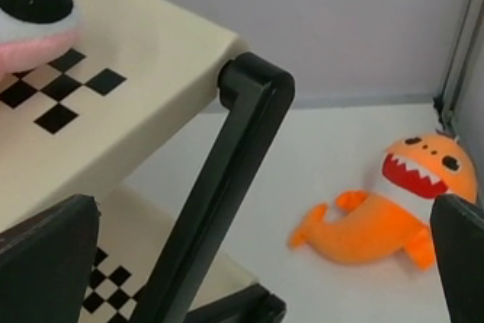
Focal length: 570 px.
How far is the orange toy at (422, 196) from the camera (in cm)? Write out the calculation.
Actual size: about 18.5 cm
Edge pixels: (340, 263), (468, 160)
Size in pixels = sqrt((468 - 340)^2 + (263 - 160)^2) = 164 px
Depth = focal length * actual size / size in pixels = 570 * 18.5 / 164 = 64.3 cm
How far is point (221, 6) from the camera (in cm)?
72.6
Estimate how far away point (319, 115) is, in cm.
81.7
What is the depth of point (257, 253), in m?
0.663
